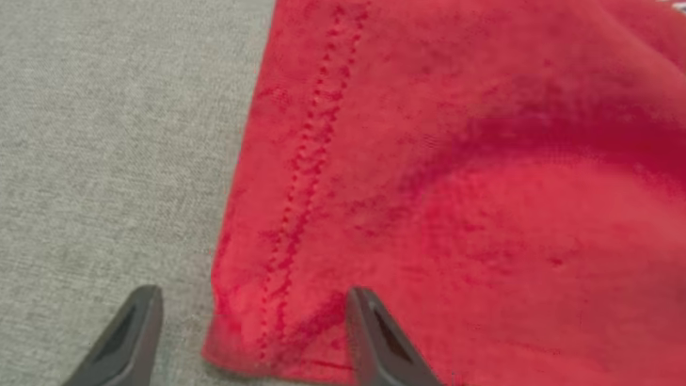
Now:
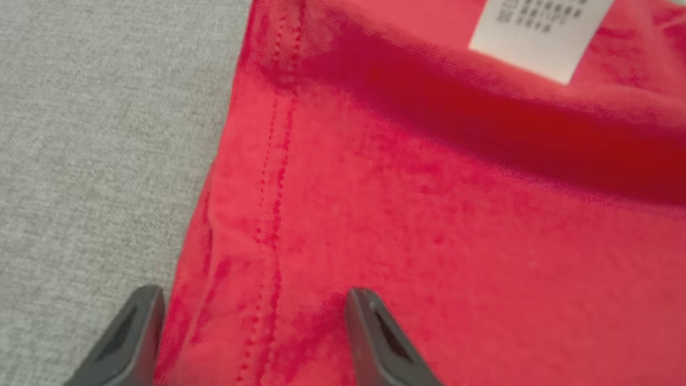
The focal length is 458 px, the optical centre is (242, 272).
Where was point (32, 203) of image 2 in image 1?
[181, 105]
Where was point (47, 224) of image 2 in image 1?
[194, 117]
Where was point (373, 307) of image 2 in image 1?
on the gripper
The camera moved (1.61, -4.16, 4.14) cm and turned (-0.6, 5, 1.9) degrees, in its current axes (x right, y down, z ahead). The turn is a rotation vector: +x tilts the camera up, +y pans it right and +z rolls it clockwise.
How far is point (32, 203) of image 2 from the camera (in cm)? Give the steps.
Same point in image 1: (181, 105)
Lens distortion: small
With the camera's turn undone = (181, 105) rotated by (0.6, -5, -1.9) degrees = (134, 100)
Shift in y = 100 - 203 = -103 px
Pixels from centre = 100 - 272 = -172 px
Depth = (focal length * move down - pixels from centre * move ahead) / shift = (458 * (-4.16) - (-172) * 4.14) / (-103) = (-1905.28 - (-712.08)) / (-103) = -1193.2 / (-103) = 11.6 cm
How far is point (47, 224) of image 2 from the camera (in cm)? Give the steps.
Same point in image 1: (194, 117)
Lens distortion: small
With the camera's turn undone = (194, 117) rotated by (0.6, -5, -1.9) degrees = (148, 112)
Shift in y = 112 - 224 = -112 px
Pixels from centre = 112 - 272 = -160 px
Depth = (focal length * move down - pixels from centre * move ahead) / shift = (458 * (-4.16) - (-160) * 4.14) / (-112) = (-1905.28 - (-662.4)) / (-112) = -1242.88 / (-112) = 11.1 cm
